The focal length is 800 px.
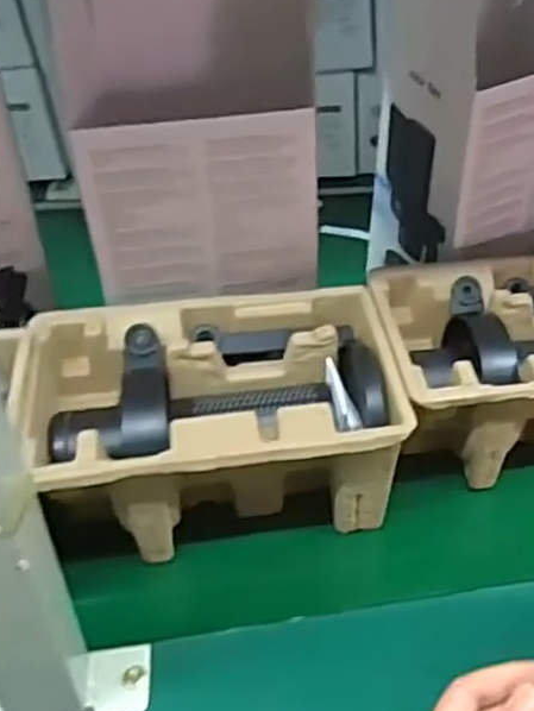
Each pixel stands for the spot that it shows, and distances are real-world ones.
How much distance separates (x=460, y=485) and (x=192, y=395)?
0.206 m

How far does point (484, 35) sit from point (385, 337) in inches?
12.59

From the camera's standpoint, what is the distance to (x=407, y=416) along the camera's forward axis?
47.3 centimetres

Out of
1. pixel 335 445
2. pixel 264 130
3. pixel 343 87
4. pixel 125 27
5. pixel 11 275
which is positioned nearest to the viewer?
pixel 335 445

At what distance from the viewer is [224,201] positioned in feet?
1.768

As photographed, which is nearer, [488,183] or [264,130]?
[264,130]

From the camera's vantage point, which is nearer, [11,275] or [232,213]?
[232,213]

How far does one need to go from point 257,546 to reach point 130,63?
1.136 feet

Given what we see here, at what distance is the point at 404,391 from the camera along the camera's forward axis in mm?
488

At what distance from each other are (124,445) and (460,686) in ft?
0.766

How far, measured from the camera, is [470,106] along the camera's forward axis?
21.26 inches

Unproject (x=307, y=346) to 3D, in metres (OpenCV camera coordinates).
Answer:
(0.029, -0.006, 0.540)

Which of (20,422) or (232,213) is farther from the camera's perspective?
(232,213)

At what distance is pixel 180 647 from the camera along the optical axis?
54.8 cm

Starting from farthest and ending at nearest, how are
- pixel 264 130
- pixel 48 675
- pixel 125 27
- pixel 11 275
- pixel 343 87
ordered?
pixel 343 87 → pixel 11 275 → pixel 125 27 → pixel 264 130 → pixel 48 675

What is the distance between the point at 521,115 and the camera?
56.2cm

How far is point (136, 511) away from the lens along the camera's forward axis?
1.612 feet

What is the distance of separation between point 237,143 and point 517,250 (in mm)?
277

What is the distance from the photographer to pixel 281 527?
0.568 metres

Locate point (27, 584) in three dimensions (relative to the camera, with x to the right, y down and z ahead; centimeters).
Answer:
(-10.1, 9.9, 36.8)

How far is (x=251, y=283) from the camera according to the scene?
577 mm

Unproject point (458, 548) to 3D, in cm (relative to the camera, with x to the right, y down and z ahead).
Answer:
(14.2, 14.2, 57.8)

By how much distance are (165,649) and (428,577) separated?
0.615 feet
